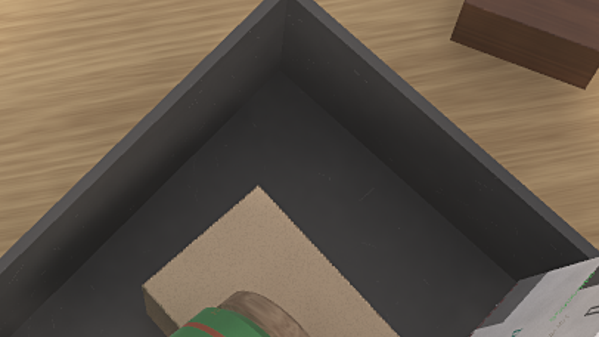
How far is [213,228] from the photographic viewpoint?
0.885 meters

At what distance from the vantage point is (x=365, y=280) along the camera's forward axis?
0.956 m

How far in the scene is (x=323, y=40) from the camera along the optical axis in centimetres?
89.3

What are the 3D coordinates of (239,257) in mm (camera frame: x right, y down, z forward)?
(-31, 46, 881)

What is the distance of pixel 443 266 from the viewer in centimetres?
96.1

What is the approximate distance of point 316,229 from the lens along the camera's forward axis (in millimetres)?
963

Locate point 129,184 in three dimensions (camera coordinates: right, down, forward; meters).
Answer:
(-0.091, 0.008, 0.902)

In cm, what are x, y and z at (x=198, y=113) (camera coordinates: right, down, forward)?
(-5.4, -3.0, 91.1)

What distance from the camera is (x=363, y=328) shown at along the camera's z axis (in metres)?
0.874

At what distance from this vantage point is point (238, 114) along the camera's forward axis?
980 millimetres

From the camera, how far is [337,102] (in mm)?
956

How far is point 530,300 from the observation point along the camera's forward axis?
0.830 meters
